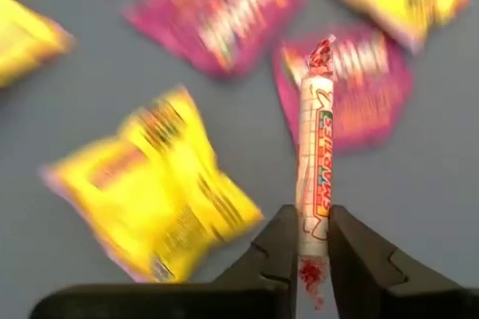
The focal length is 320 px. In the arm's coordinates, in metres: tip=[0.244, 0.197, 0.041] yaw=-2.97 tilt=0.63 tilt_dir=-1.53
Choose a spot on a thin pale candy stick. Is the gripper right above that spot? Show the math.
Thin pale candy stick: at (314, 171)
Going straight down, the gripper lands at: (298, 227)
Offset right in the image: about -0.003 m
Offset up in the image: about 0.014 m
Image right, in the arm's axes = (cos(yaw), sin(yaw)) = (cos(-2.97), sin(-2.97)) = (-0.985, -0.171)
Image up, in the arm's axes = (-sin(yaw), cos(yaw)) = (0.171, -0.985)
Move = offset right * image right + offset up * image up = -0.003 * (-0.985, -0.171) + 0.014 * (0.171, -0.985) = (0.005, -0.013) m
Target = tip + move = (0.244, 0.197) + (0.005, -0.013) = (0.249, 0.184) m
Length of the move = sqrt(0.005^2 + (-0.013)^2) = 0.014 m
Lined up (within 0.02 m)? 0.014 < 0.02, so yes
